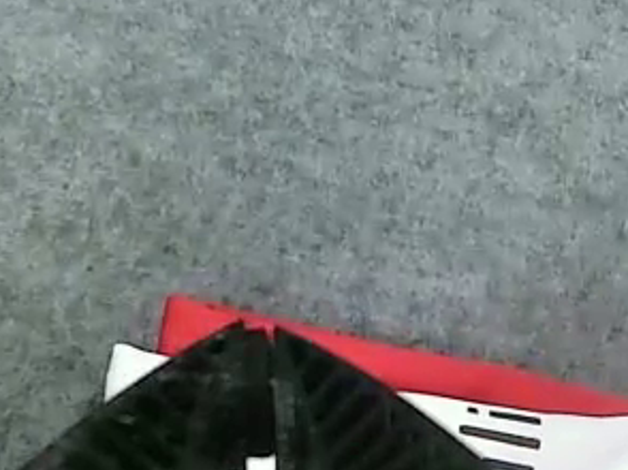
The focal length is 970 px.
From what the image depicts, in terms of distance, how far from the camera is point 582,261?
0.256m

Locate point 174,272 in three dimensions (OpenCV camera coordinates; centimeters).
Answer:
(-3.6, 1.0, 25.0)

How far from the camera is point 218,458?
0.382ft

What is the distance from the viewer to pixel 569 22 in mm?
269

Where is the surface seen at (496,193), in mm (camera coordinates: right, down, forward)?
(49, -11, 258)

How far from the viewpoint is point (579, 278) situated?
0.255 m

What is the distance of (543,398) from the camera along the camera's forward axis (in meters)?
0.238

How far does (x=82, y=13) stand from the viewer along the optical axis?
262mm

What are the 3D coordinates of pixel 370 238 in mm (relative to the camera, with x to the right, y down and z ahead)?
(15, 1, 254)

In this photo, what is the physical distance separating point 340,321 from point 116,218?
6.4 cm

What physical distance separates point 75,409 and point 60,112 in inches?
3.04

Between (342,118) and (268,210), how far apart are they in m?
0.032

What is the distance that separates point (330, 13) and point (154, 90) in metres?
0.052

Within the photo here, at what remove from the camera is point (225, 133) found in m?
0.257

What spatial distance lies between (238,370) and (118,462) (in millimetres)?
24

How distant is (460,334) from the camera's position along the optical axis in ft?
0.820

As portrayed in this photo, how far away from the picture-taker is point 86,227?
0.251 m

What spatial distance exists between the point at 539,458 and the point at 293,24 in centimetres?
13.0
